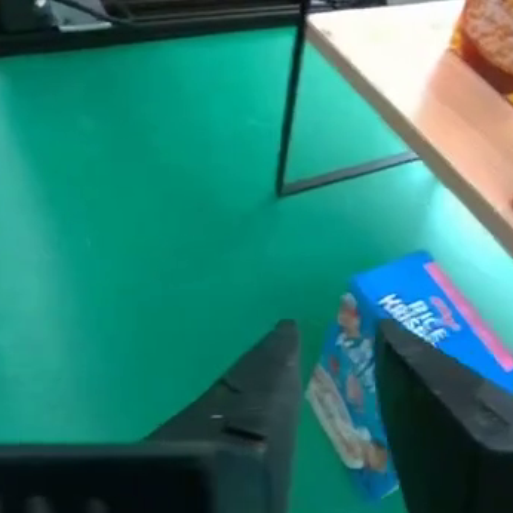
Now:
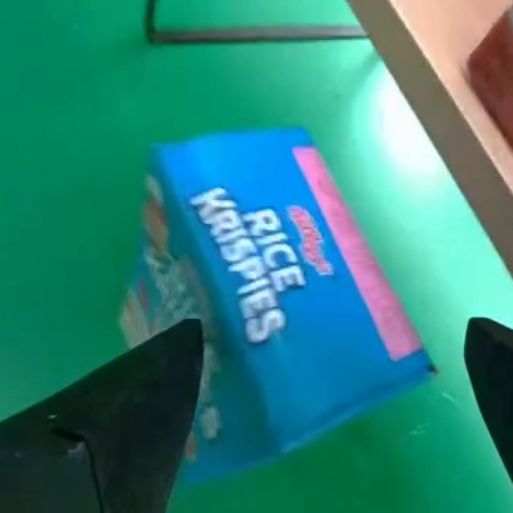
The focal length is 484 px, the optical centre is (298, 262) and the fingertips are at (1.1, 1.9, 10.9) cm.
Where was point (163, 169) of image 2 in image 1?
[358, 288]
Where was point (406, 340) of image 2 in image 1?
[511, 360]
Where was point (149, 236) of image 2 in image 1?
[342, 328]
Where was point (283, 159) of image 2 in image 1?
[421, 272]
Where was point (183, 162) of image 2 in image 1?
[369, 283]
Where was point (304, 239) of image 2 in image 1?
[442, 313]
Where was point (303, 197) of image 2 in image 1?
[436, 291]
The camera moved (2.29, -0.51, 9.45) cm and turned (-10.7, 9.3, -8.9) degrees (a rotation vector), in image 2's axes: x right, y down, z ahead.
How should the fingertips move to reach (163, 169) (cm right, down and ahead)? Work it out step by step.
Match in image 1: (358, 288)
Lens distortion: small
Corrected for the turn = (358, 288) rotated by (10.7, -9.3, 8.9) degrees = (282, 200)
Shift in x = 282 − 163 = 119 px
Pixels from centre = 282 − 298 = -16 px
Depth = (focal length × move right − pixels from centre × move ahead) / shift = (484 × 2.29 − (-16) × 9.45) / 119 = (1108.36 − (-151.2)) / 119 = 1259.56 / 119 = 10.6 cm
Right of the camera = (x − centre x) × depth / focal length = (163 − 298) × 10.6 / 484 = -3.0 cm
Down from the camera = (y − centre y) × depth / focal length = (169 − 262) × 10.6 / 484 = -2.0 cm
Offset = (right, down, depth) − fingertips = (-3.0, -2.0, 10.6) − (1.1, 1.9, 10.9) = (-4.1, -3.9, -0.3) cm
Would the fingertips close on that exact spot? no
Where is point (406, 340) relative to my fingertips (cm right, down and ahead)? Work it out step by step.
Match in image 1: (511, 360)
Lens distortion: small
Corrected for the turn = (511, 360) rotated by (10.7, -9.3, 8.9) degrees = (410, 289)
Shift in y = 289 − 340 = -51 px
Pixels from centre = 289 − 262 = 27 px
Depth = (focal length × move down − pixels from centre × move ahead) / shift = (484 × (-0.51) − 27 × 9.45) / (-51) = (-246.84 − 255.15) / (-51) = -501.99 / (-51) = 9.8 cm
Right of the camera = (x − centre x) × depth / focal length = (406 − 298) × 9.8 / 484 = 2.2 cm
Down from the camera = (y − centre y) × depth / focal length = (340 − 262) × 9.8 / 484 = 1.6 cm
Offset = (right, down, depth) − fingertips = (2.2, 1.6, 9.8) − (1.1, 1.9, 10.9) = (1.1, -0.3, -1.1) cm
Would the fingertips close on that exact spot? yes
